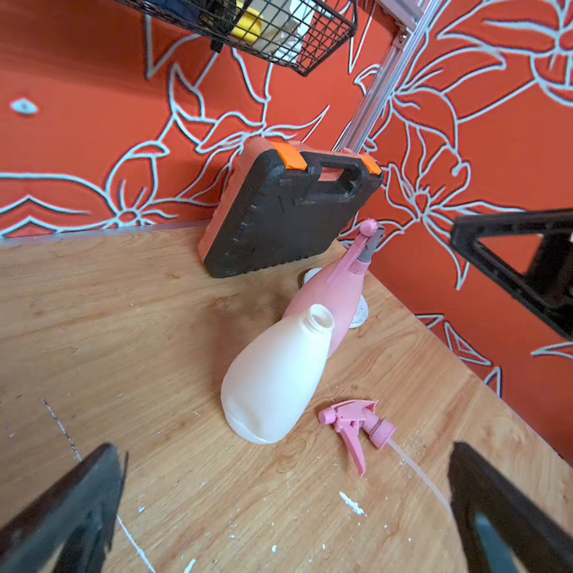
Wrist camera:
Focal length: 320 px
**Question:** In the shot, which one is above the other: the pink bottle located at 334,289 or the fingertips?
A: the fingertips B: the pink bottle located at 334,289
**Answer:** B

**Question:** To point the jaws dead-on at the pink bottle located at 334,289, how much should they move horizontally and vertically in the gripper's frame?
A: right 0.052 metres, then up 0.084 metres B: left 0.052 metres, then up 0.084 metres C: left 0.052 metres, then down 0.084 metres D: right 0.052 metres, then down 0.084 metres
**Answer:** D

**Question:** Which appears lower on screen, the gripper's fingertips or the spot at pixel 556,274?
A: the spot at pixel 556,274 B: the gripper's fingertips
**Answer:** B

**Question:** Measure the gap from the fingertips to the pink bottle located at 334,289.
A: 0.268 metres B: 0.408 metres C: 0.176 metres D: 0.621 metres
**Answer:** A

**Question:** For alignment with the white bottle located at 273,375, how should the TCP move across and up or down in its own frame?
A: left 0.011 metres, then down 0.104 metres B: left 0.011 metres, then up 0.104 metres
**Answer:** A

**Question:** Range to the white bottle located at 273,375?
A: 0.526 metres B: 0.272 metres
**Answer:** B

